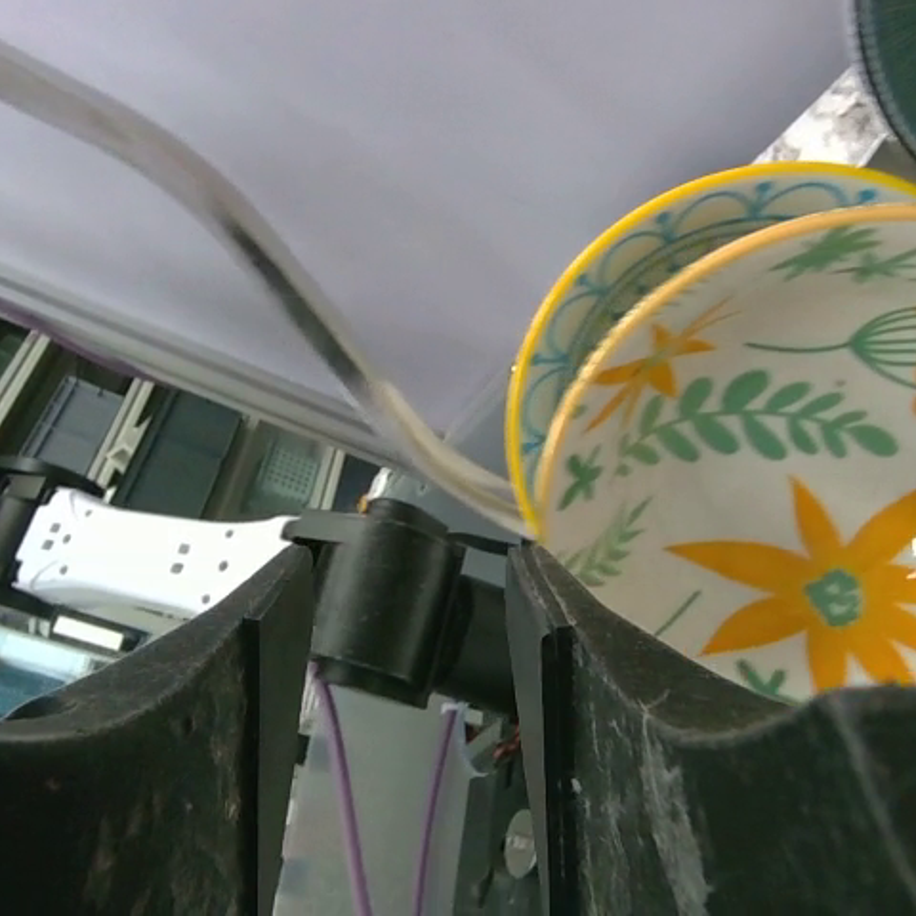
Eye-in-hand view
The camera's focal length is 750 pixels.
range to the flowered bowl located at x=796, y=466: 19.0 cm
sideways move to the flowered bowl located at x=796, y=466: right by 9.6 cm
